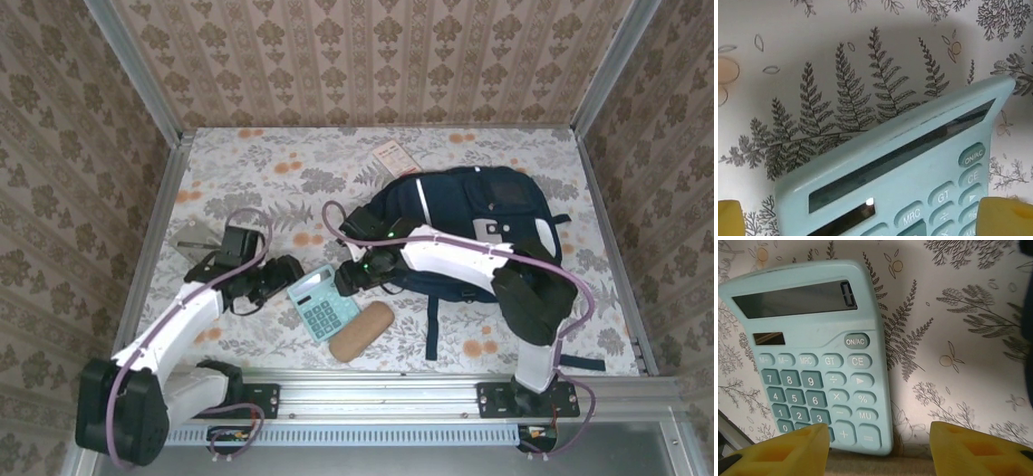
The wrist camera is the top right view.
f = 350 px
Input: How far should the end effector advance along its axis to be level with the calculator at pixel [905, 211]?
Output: About 5.4 cm along the axis.
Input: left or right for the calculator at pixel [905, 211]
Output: Right, as far as I can tell.
